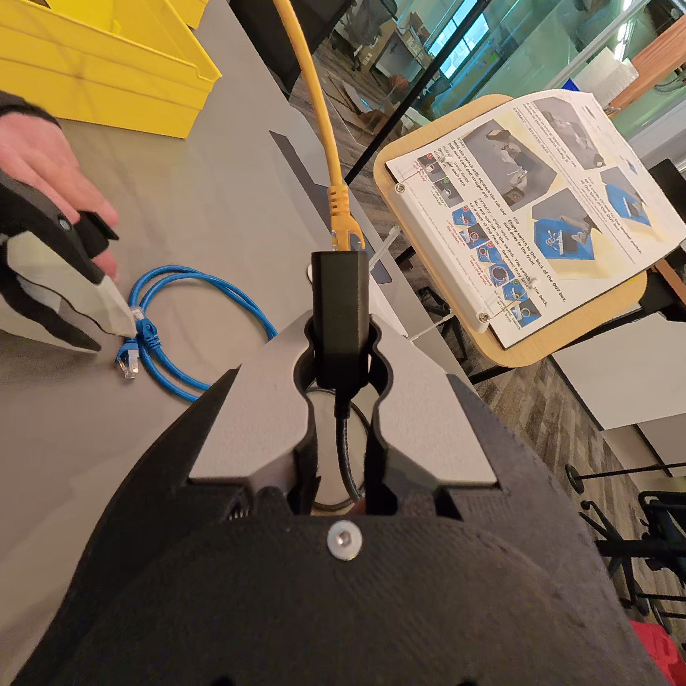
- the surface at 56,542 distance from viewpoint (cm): 18
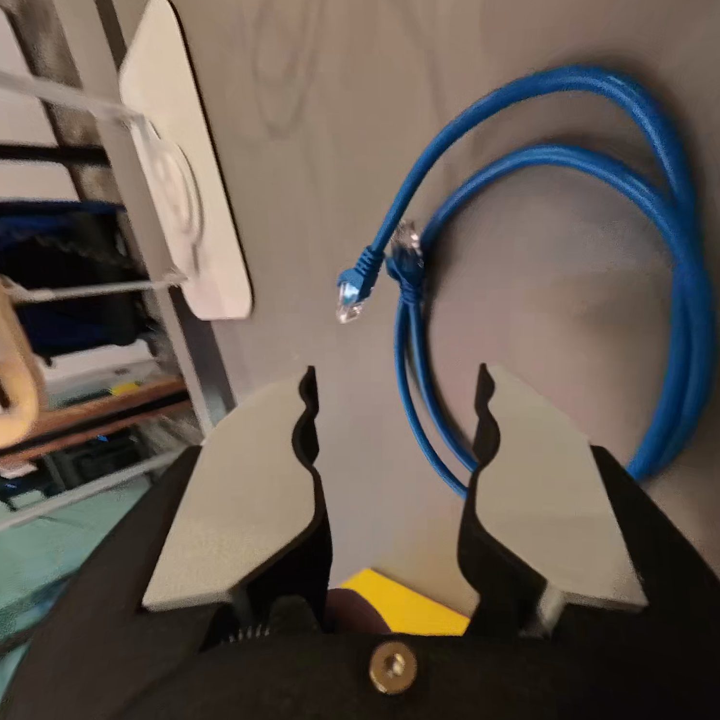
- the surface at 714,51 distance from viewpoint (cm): 10
